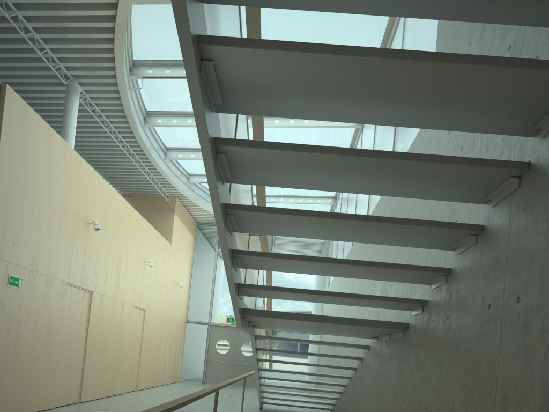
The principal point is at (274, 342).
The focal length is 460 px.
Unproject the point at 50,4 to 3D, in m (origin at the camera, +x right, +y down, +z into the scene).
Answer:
(-2.83, -4.27, 5.76)

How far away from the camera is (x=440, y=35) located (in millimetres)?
3930

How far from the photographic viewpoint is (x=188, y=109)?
915 centimetres

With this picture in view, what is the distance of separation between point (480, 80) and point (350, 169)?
707 mm

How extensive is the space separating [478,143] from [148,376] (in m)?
10.6

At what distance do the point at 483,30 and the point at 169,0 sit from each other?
4.70 m

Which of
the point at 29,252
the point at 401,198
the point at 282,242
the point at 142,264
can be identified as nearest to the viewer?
the point at 401,198

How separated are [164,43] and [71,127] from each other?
6.49 feet

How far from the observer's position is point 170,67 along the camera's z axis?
25.1 ft

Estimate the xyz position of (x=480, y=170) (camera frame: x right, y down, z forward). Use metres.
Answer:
(1.00, -0.83, 2.21)

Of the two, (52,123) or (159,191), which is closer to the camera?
(52,123)

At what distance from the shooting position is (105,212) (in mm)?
8510

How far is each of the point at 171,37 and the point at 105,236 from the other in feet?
11.6

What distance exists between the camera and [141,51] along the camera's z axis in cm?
733

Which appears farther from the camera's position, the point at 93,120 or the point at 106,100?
the point at 93,120

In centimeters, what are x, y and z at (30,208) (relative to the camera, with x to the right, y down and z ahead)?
(-329, -181, 615)

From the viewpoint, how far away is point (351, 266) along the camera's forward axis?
319 centimetres

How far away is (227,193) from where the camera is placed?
2753mm

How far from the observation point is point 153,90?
27.8ft

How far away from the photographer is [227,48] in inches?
68.3

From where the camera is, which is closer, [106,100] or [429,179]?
[429,179]

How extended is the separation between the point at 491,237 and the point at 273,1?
5.29 feet

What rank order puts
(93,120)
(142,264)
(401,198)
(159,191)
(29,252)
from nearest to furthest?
1. (401,198)
2. (29,252)
3. (93,120)
4. (142,264)
5. (159,191)
